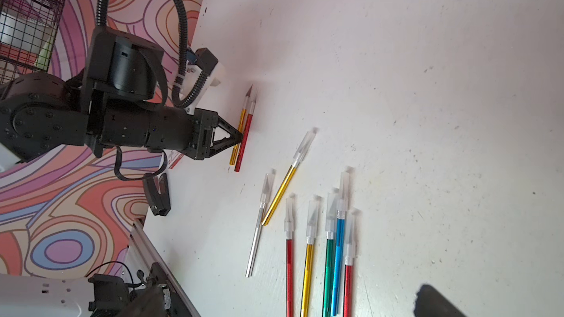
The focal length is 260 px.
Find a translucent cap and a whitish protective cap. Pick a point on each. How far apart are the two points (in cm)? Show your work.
Translucent cap: at (302, 149), depth ~ 36.0 cm
Whitish protective cap: at (289, 200), depth ~ 35.8 cm
Gap across the image ~ 6.7 cm
Depth gap = 36.0 - 35.8 = 0.2 cm
Distance = sqrt(gap across the image**2 + depth gap**2) = sqrt(6.7**2 + 0.2**2) = 6.7 cm
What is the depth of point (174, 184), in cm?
61.9
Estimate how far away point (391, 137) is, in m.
0.278
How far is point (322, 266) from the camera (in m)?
0.307
